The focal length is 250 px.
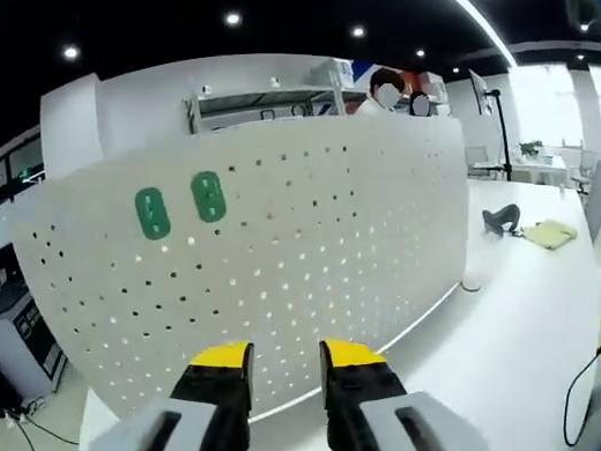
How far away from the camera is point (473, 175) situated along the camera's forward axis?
163.3 centimetres

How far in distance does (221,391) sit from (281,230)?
0.606 feet

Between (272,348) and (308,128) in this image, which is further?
(272,348)

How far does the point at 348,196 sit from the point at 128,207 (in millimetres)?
226

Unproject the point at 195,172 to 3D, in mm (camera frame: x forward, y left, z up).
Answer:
(193, 89, 45)

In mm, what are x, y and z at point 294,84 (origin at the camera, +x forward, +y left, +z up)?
(2822, 53, 1835)

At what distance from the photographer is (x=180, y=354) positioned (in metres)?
0.21

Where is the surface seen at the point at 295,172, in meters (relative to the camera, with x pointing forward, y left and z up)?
(0.238, 0.005, 0.052)

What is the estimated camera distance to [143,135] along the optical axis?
6.709 ft

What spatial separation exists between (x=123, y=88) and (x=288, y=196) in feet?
9.39

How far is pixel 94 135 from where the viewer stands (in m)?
1.56

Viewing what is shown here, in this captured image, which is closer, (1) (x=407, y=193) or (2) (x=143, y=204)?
(2) (x=143, y=204)

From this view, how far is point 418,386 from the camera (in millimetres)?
273

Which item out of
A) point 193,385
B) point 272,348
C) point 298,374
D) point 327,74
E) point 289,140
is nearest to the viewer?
point 193,385

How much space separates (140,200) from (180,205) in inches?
1.45

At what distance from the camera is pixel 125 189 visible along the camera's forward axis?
164 mm

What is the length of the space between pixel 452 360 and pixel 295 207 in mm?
353

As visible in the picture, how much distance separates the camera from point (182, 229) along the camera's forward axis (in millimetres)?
194

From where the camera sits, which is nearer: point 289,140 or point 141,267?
point 141,267

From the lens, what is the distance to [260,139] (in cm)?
21.5

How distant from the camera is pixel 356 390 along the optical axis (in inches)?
2.49

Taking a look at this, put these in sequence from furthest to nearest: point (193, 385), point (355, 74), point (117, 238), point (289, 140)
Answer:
point (355, 74)
point (289, 140)
point (117, 238)
point (193, 385)

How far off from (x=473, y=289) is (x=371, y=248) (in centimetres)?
35.8
